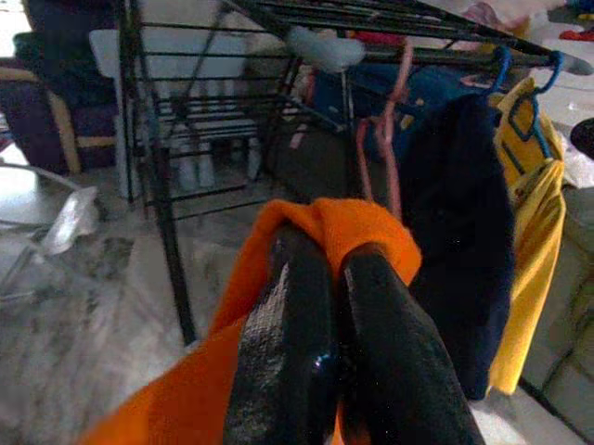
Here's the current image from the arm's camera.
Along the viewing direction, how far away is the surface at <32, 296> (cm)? That's 101.7 centimetres.
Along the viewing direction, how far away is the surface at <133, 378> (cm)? Close to 88.1 centimetres.
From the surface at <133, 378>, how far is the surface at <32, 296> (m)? Straight line: 0.402 metres.
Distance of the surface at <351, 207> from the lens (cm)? The depth is 8.8 centimetres.
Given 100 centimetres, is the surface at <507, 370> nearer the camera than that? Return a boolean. True
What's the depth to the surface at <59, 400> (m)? The depth is 0.820 metres.
